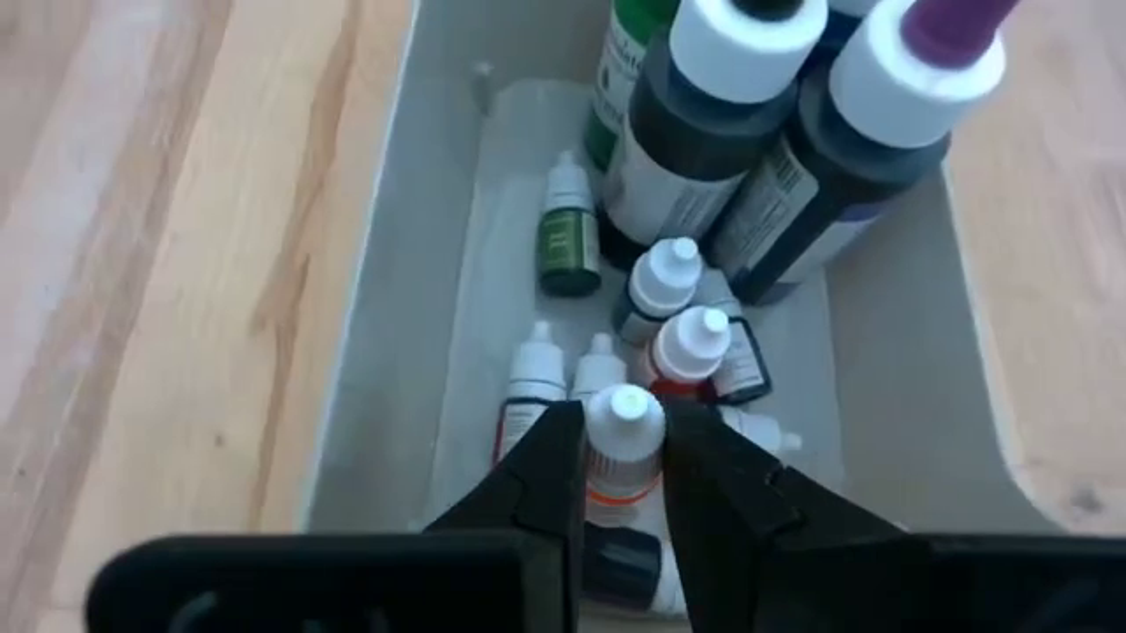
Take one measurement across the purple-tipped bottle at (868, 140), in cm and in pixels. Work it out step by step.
Actual size ~ 3.1 cm
Opposite edges: (806, 80), (912, 183)
Size in pixels = sqrt((912 - 806)**2 + (183 - 80)**2) = 148 px
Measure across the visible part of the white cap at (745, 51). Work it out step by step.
Actual size ~ 2.7 cm
Opposite edges: (671, 51), (808, 51)
Size in pixels = 808 - 671 = 137 px
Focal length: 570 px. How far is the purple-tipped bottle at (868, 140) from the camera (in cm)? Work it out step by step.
Depth = focal length * actual size / size in pixels = 570 * 3.1 / 148 = 11.9 cm
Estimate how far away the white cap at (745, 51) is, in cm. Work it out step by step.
Depth = focal length * actual size / size in pixels = 570 * 2.7 / 137 = 11.2 cm
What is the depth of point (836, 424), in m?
0.177
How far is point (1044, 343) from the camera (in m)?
0.201
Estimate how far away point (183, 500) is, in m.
0.154
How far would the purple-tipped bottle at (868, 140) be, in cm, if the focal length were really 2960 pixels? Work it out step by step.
Depth = focal length * actual size / size in pixels = 2960 * 3.1 / 148 = 62.0 cm
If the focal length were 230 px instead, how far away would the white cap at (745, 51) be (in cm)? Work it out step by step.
Depth = focal length * actual size / size in pixels = 230 * 2.7 / 137 = 4.5 cm
